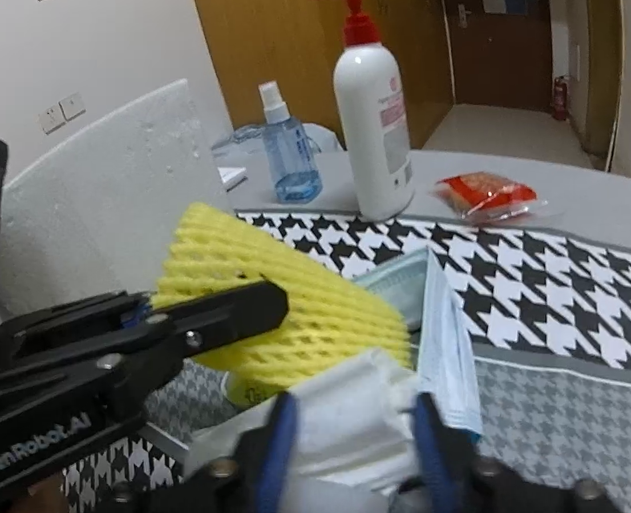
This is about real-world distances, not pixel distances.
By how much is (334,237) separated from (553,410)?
21.2 cm

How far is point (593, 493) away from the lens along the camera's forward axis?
4.7cm

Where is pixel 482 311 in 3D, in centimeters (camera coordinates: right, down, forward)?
(10.0, 3.1, 19.1)

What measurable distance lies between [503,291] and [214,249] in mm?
174

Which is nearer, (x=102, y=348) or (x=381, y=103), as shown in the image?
(x=102, y=348)

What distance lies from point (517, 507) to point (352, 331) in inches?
3.80

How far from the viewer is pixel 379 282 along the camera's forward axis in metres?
0.178

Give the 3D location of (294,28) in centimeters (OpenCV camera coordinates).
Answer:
(-10.7, -90.8, 116.7)

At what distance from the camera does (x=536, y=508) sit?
0.052 m

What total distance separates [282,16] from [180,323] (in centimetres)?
144.2

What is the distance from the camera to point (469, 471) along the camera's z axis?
6.7 cm

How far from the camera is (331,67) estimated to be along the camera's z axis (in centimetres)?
124.3

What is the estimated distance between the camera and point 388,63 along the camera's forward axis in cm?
23.3

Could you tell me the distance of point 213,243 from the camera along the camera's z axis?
129mm

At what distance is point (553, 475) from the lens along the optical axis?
0.104 m

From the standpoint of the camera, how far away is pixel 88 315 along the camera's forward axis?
11.6 cm

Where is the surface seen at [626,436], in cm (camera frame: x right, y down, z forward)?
(14.9, 8.1, 10.0)

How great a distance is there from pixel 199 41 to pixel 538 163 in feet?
5.091

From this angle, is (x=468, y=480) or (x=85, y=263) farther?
(x=85, y=263)

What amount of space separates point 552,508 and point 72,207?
229mm

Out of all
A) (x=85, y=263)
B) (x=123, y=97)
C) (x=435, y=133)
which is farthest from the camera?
(x=435, y=133)

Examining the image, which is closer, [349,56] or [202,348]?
[202,348]

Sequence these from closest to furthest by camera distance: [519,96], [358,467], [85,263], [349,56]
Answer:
[358,467], [85,263], [349,56], [519,96]
